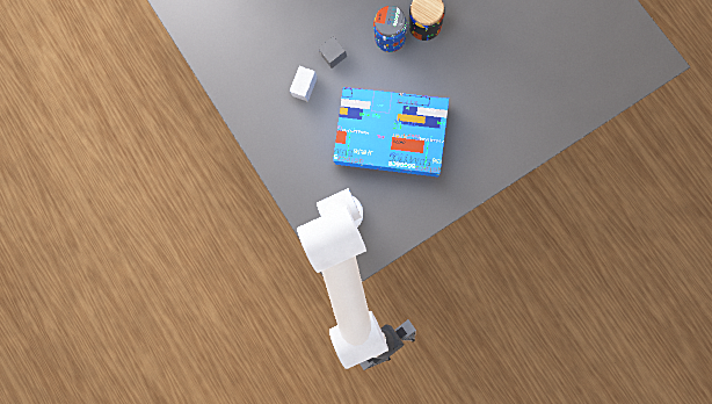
the surface at <349, 143> camera depth (m): 1.42
sensor-to-surface at <219, 297> distance (m): 2.08
depth at the box at <391, 131> (m): 1.41
the surface at <415, 101>-to-surface at <661, 331> depth gap (m): 0.58
the surface at <661, 331> distance from the box at <391, 131> (m): 1.15
